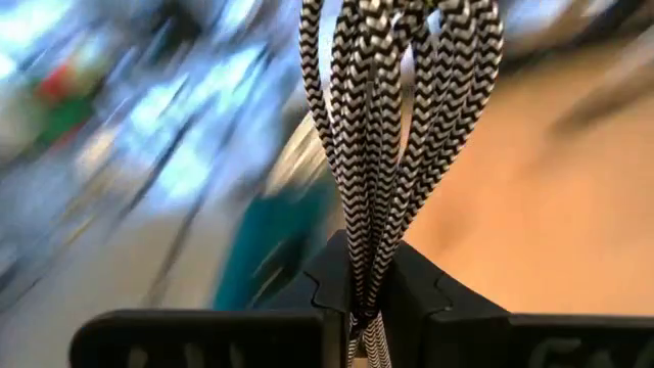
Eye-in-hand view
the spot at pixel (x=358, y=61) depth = 3 inches
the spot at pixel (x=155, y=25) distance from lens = 88 inches
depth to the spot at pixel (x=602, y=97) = 18 inches
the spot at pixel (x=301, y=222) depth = 18 inches
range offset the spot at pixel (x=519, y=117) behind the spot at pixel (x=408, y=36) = 17 inches
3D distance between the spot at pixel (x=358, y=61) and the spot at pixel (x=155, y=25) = 106 inches
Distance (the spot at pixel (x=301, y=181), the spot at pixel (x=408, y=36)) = 15 inches
